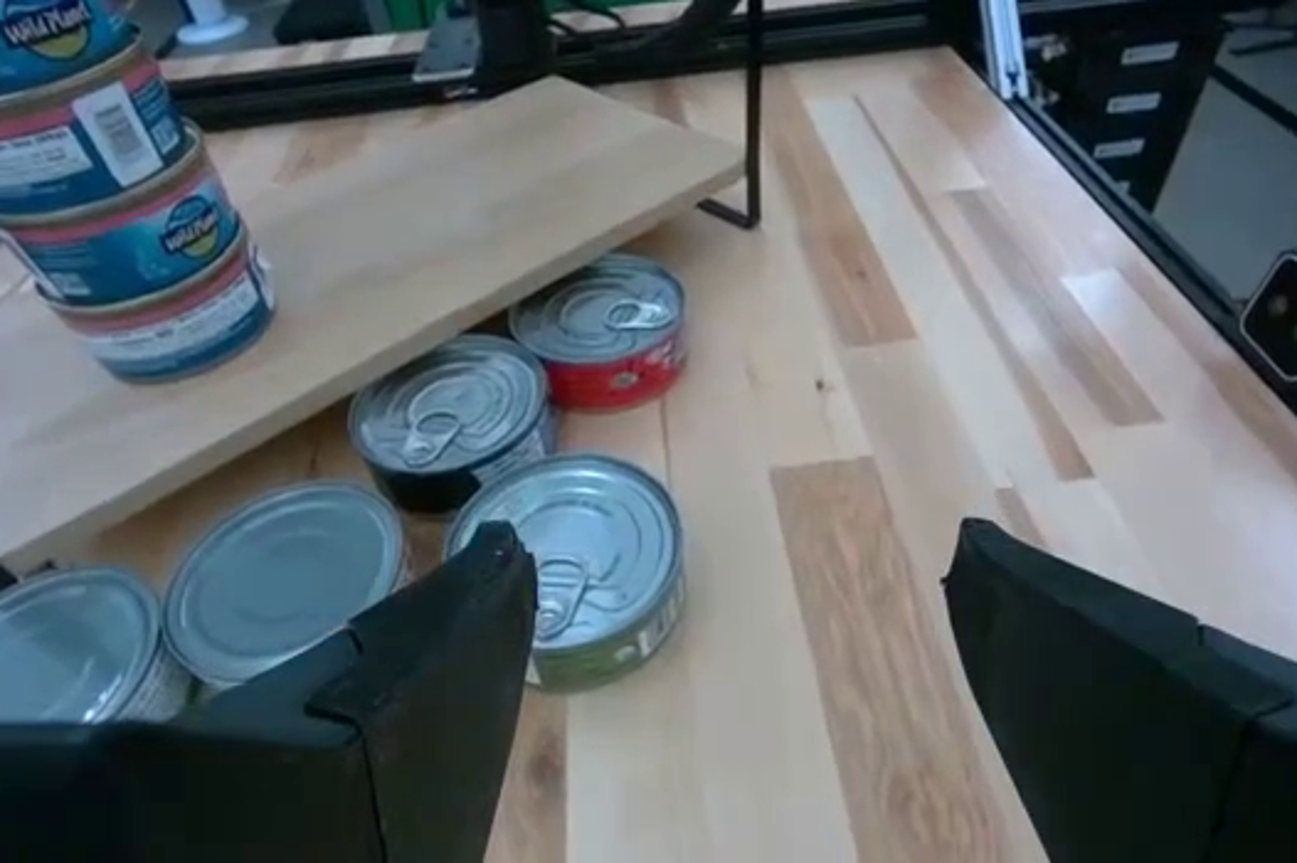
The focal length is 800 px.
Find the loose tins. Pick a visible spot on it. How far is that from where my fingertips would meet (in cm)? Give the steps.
Where the fingertips would meet: at (739, 567), depth ≈ 11.0 cm
Loose tins: at (573, 556), depth ≈ 28.7 cm
Ahead = object depth − fingertip depth = 28.7 − 11.0 = 17.7 cm
Right of the fingertips ≈ -4.3 cm
Down from the fingertips ≈ 2.7 cm
Straight-line distance = √(ahead² + right² + down²) = √(17.7² + (-4.3)² + 2.7²) = 18.4 cm
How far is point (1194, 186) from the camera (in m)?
2.005
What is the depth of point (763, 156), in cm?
55.3
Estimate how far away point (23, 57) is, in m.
0.261
